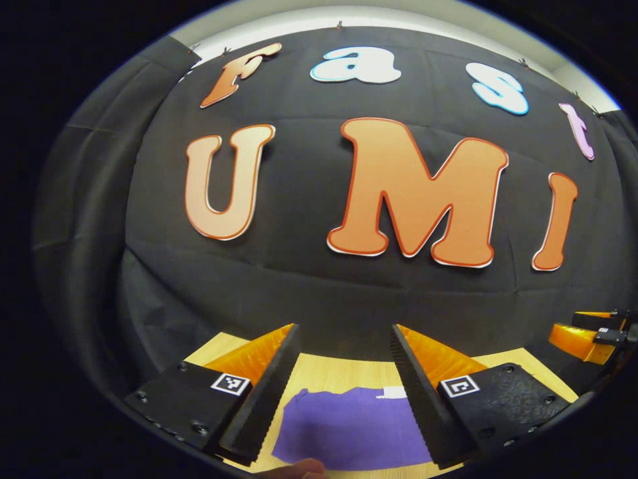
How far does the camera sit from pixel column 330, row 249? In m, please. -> Its depth is about 0.420 metres.
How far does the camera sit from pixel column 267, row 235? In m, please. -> Its depth is about 0.451 metres.
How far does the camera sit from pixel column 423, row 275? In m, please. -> Its depth is about 0.385 metres.
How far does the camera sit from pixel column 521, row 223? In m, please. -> Its depth is about 0.297 metres.
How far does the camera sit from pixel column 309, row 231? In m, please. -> Its depth is about 0.425 metres.
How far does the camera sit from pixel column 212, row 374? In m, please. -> Its depth is about 0.068 metres.
